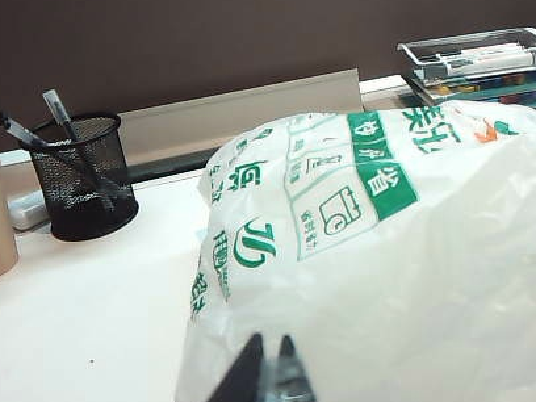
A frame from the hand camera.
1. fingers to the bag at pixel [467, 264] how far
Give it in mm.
193 mm
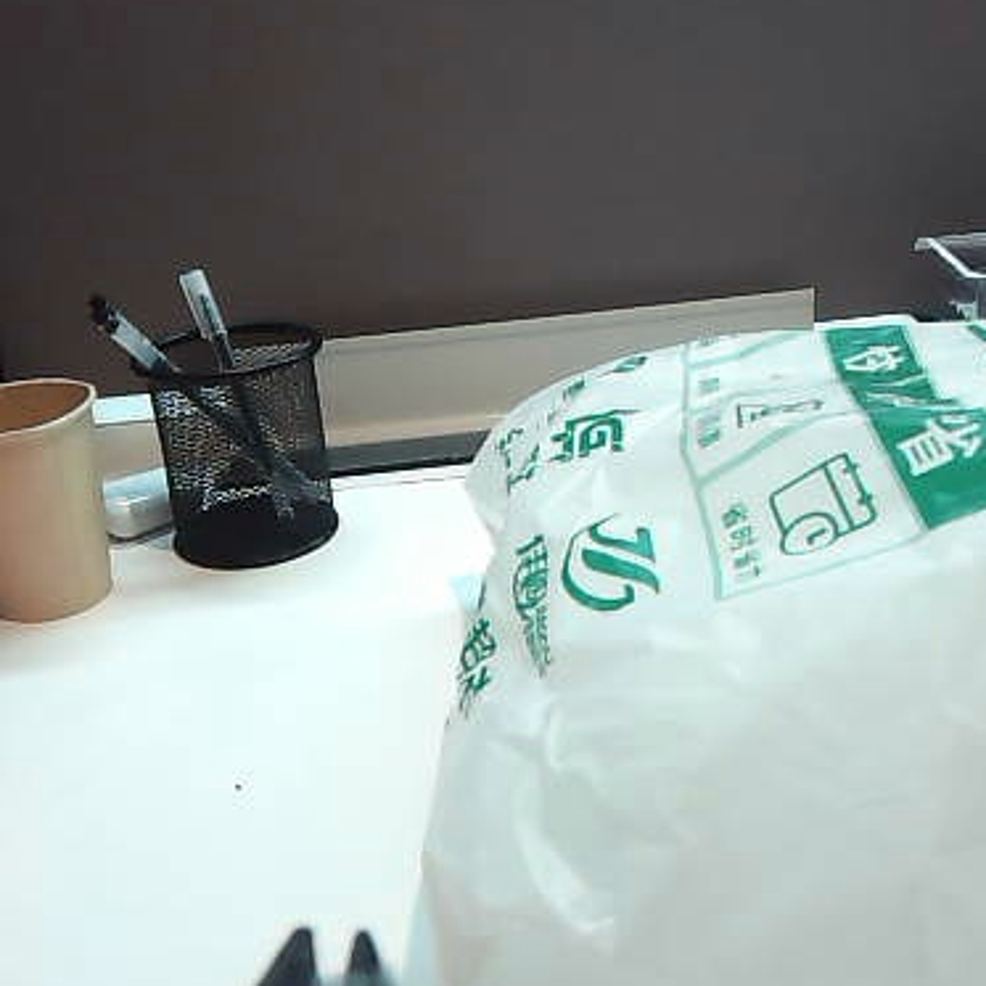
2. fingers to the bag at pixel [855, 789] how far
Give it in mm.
148 mm
